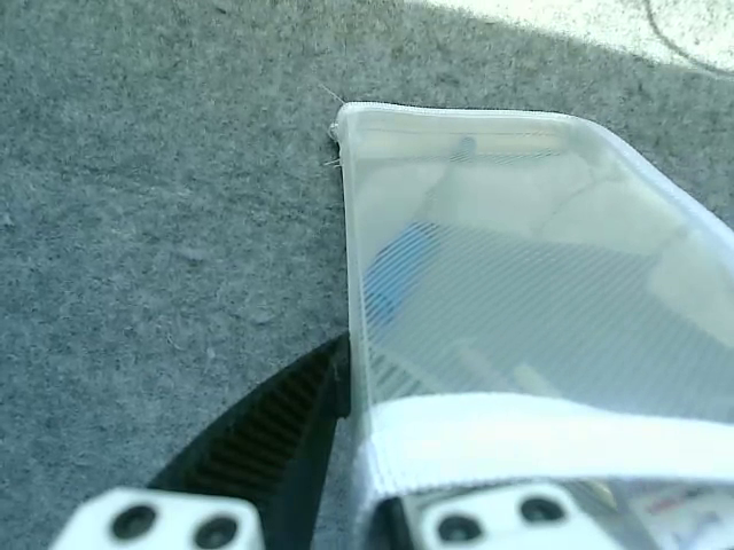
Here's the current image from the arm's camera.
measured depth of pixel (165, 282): 269mm
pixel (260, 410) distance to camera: 107mm
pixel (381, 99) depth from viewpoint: 261mm
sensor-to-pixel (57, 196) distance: 265mm
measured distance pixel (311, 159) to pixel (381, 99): 46mm
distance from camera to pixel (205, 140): 262mm
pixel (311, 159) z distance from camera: 264mm
